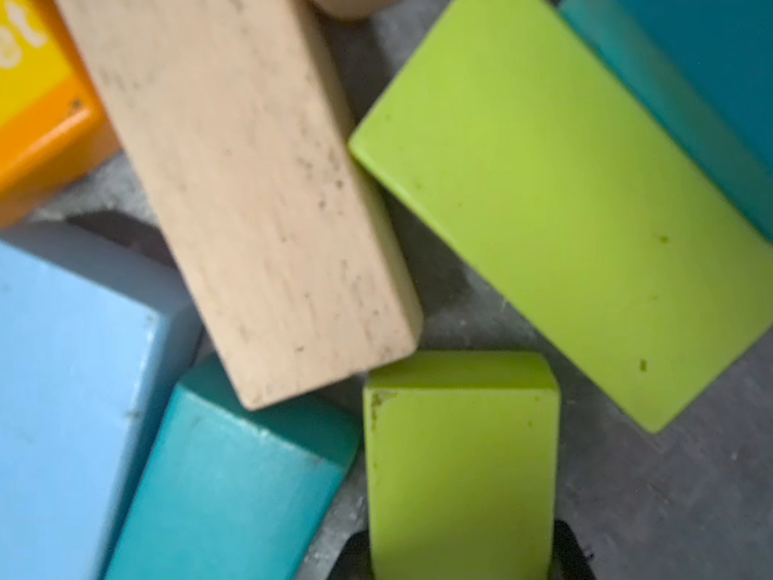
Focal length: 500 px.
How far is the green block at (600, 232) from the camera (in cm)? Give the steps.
Physical size ~ 5.9 cm
Edges: (420, 47), (729, 364)
Size in pixels = sqrt((729 - 420)**2 + (364 - 47)**2) = 443 px
Distance = focal length * physical size / size in pixels = 500 * 5.9 / 443 = 6.7 cm
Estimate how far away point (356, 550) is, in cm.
8.9
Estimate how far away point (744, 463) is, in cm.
9.3
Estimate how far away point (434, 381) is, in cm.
7.7
